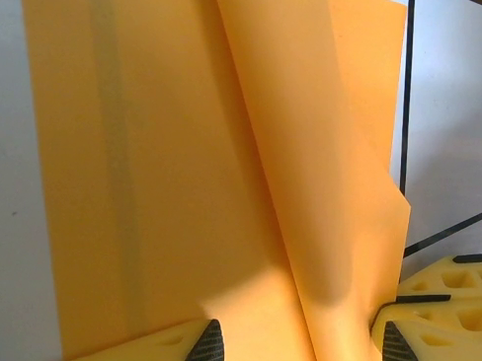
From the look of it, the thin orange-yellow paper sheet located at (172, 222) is 8.4 centimeters from the camera.
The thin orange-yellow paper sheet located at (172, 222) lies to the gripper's left.
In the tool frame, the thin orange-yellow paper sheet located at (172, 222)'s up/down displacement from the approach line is 3.0 centimeters up.
